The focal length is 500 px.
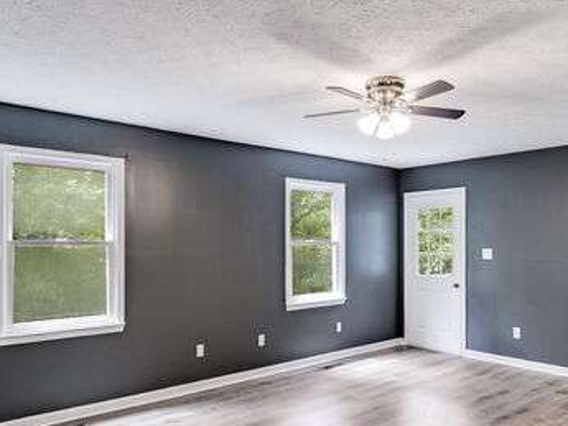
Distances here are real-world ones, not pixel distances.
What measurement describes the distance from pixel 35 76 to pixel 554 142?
15.7 feet

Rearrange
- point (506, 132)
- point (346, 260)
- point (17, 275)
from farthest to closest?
point (346, 260)
point (506, 132)
point (17, 275)

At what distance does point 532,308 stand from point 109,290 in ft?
14.7

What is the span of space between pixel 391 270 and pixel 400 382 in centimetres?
210

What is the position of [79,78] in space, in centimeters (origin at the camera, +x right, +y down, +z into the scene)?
(-132, -87, 339)

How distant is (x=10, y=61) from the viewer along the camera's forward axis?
3130mm

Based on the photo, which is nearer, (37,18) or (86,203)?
(37,18)

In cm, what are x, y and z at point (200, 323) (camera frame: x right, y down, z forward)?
(-81, 109, 488)

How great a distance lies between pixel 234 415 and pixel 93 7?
10.3 feet

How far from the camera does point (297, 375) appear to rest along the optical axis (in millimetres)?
5271

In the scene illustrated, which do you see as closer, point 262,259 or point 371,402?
point 371,402

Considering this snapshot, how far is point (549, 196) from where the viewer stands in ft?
17.7

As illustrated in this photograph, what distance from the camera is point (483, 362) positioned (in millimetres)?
5754

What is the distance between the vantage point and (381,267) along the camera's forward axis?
6694mm

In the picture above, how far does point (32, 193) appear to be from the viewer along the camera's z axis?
4138 mm

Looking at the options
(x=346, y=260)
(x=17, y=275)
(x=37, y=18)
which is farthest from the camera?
(x=346, y=260)

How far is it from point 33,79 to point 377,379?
4.07 meters

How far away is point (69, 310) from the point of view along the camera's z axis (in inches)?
168

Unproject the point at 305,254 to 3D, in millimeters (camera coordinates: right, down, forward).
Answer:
(268, 505, 5960)

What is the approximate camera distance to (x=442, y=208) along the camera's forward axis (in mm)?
6469

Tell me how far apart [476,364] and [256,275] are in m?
2.83

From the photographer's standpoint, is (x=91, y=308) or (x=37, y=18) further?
(x=91, y=308)

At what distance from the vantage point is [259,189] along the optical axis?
5.44 metres
